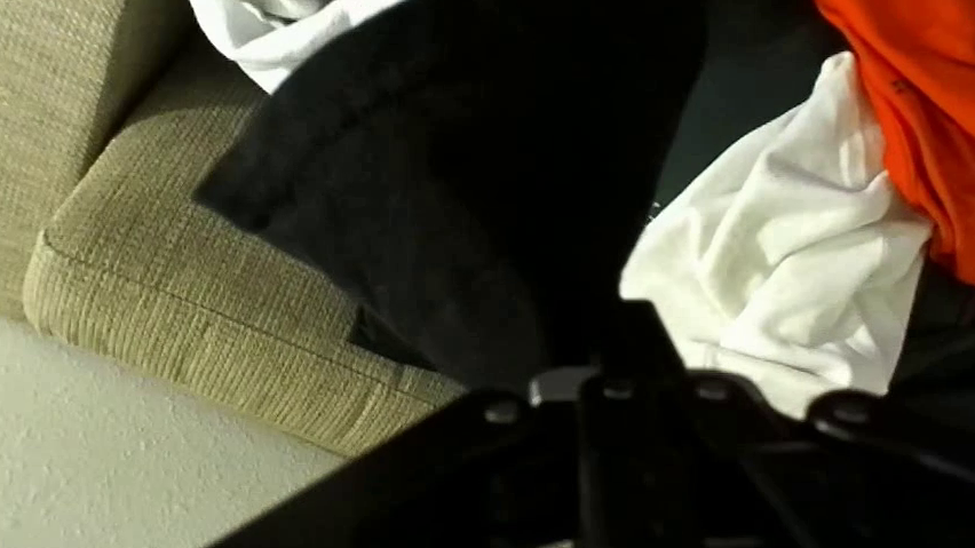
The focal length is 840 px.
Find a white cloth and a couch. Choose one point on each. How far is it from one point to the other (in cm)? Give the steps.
White cloth: pixel (775, 262), depth ≈ 51.2 cm
Couch: pixel (98, 108), depth ≈ 65.9 cm
Gap across the image ≈ 49.3 cm
Depth gap = 65.9 - 51.2 = 14.7 cm
Total distance = √(gap across the image² + depth gap²) = √(49.3² + 14.7²) = 51.4 cm
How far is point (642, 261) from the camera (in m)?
0.543
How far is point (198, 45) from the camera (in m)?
0.747
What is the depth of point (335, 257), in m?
0.164
